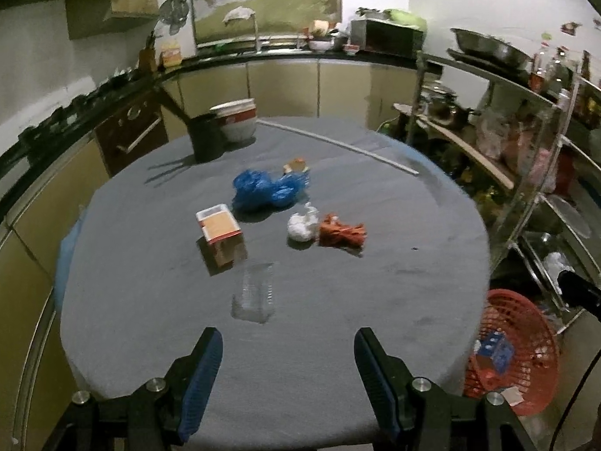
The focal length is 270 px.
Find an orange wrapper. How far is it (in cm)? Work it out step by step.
Position in the image: (341, 235)
Endpoints: (318, 227), (365, 239)
Span in the image = √((365 - 318)² + (239 - 227)²) = 49 px
Actual span ≈ 6.9 cm
Distance from the camera = focal length × actual span / span in the image = 270 × 6.9 / 49 = 38.0 cm
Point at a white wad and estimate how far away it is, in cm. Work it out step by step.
Position in the image: (301, 227)
Endpoints: (287, 222), (319, 222)
Span in the image = 319 - 287 = 32 px
Actual span ≈ 4.5 cm
Distance from the camera = focal length × actual span / span in the image = 270 × 4.5 / 32 = 38.0 cm
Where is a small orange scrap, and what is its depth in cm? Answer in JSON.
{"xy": [295, 166], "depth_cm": 49.7}
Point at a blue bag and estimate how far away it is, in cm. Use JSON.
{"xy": [269, 187], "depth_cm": 40.8}
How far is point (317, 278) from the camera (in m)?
0.341
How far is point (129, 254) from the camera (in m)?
0.384
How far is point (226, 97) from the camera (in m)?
1.386
